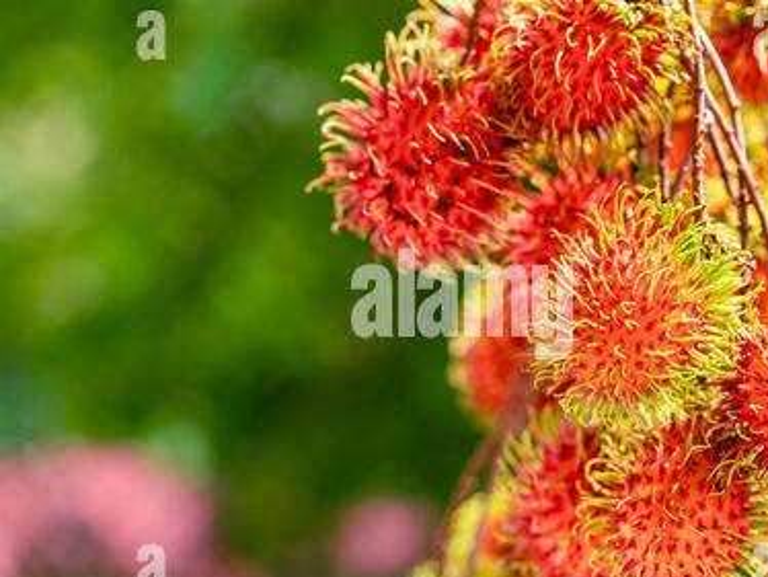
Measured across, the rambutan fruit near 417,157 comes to 0.053 metres.
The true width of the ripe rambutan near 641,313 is 0.057 metres.
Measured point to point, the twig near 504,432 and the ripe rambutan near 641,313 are 0.081 metres apart.
